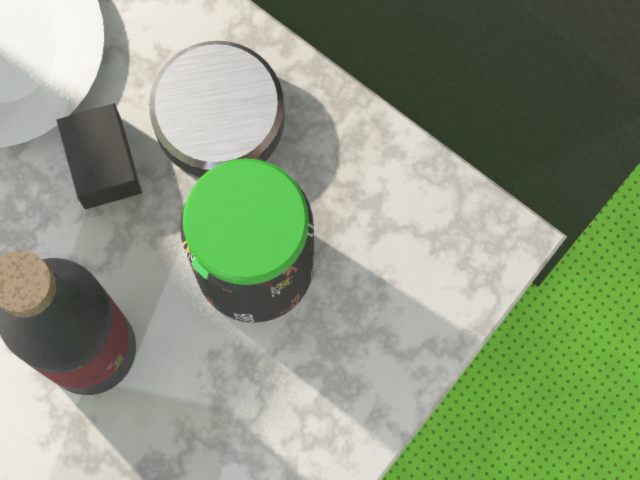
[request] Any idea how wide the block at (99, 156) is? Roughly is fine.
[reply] 4cm
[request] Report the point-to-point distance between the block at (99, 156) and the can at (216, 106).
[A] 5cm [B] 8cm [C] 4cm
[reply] B
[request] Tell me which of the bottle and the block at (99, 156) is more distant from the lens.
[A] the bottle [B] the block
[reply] B
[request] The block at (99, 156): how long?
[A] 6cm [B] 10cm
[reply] A
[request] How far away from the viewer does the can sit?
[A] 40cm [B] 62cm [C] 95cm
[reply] C
